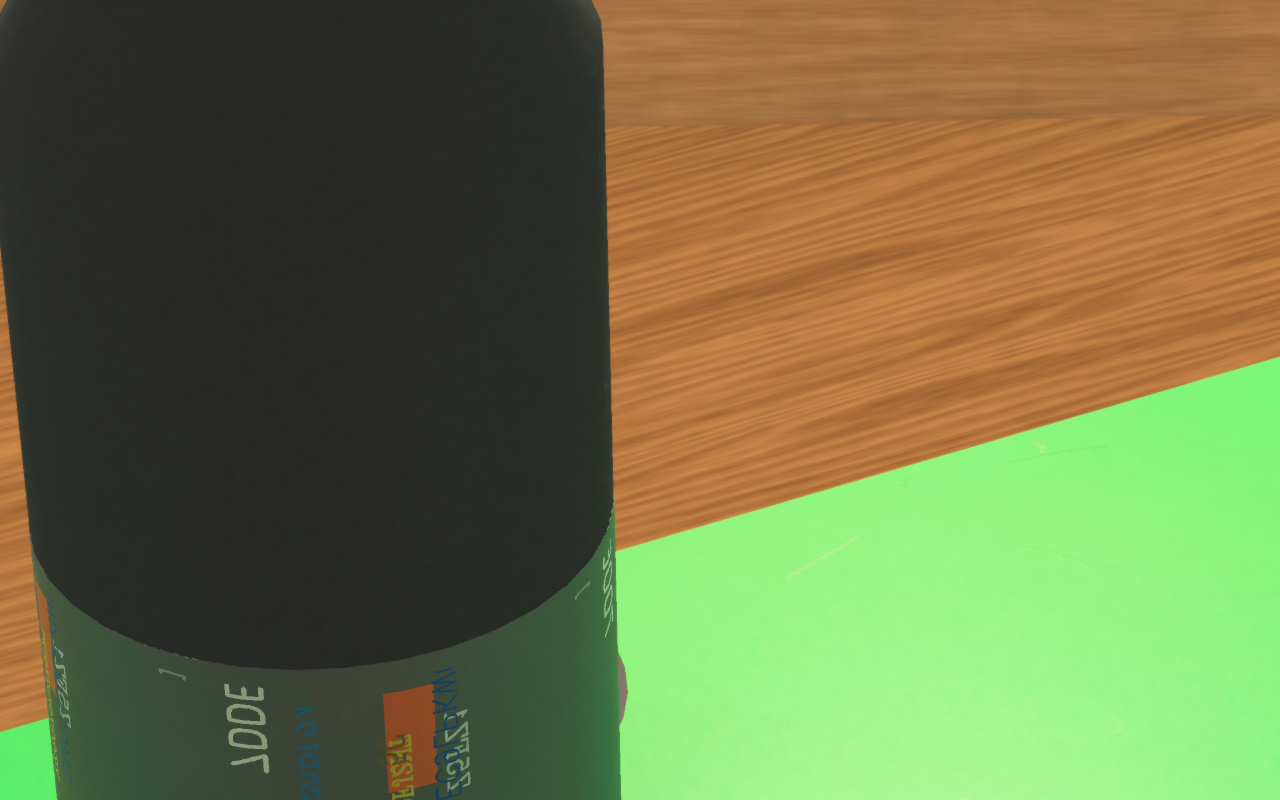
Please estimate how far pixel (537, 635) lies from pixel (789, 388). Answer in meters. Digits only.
2.028

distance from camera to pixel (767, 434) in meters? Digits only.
2.664

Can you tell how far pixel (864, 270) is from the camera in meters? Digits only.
2.817

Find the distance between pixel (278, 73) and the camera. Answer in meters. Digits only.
0.623

